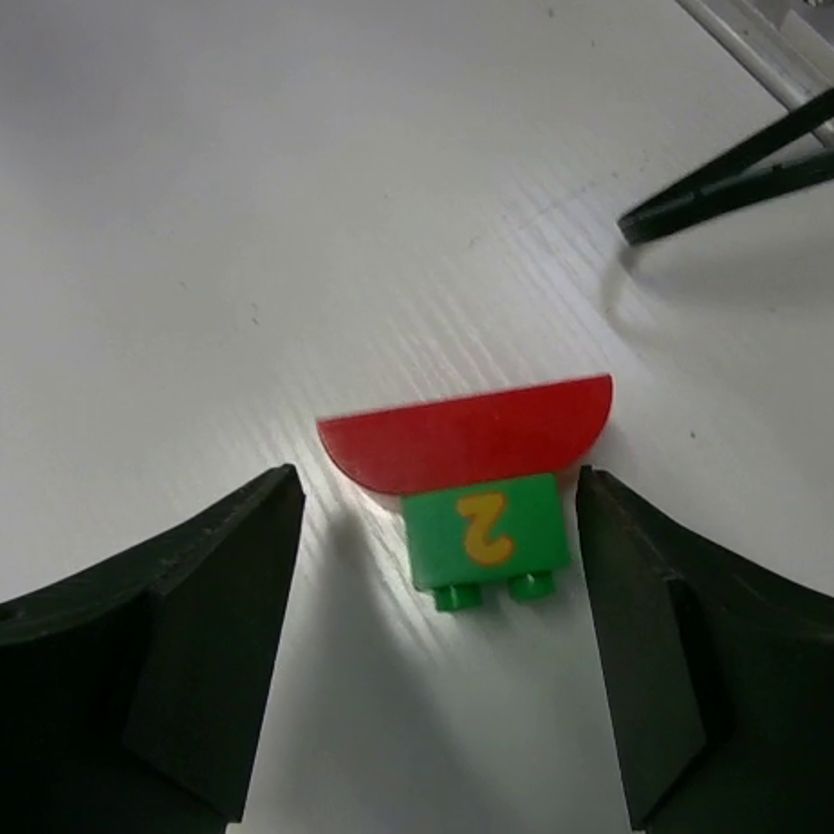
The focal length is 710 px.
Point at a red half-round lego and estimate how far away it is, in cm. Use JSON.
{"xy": [520, 432], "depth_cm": 14.6}
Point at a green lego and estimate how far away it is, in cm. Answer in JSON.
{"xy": [491, 531], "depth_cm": 14.0}
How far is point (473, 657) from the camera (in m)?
0.163
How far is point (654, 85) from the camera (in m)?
0.208
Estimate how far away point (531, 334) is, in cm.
18.6
